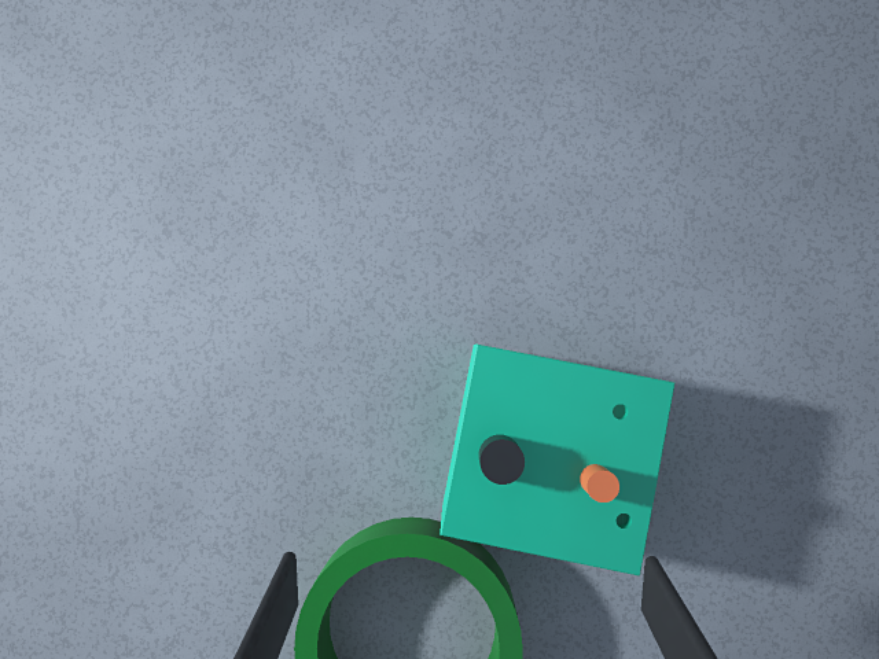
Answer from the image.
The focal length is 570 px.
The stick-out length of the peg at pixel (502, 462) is 0.5 inches.
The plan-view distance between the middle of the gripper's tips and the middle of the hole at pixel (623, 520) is 2.4 inches.
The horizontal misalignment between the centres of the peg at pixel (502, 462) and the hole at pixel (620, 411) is 2.0 inches.
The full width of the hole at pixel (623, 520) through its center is 0.2 inches.
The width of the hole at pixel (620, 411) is 0.2 inches.
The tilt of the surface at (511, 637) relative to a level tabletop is 0°.
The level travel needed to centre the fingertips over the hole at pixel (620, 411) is 2.8 inches.
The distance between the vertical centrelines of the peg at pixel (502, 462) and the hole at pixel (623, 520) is 2.1 inches.
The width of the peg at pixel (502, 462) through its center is 0.6 inches.
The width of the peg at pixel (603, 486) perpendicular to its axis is 0.5 inches.
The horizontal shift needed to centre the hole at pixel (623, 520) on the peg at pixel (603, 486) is 0.7 inches.
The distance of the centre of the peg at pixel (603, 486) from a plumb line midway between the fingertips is 2.1 inches.
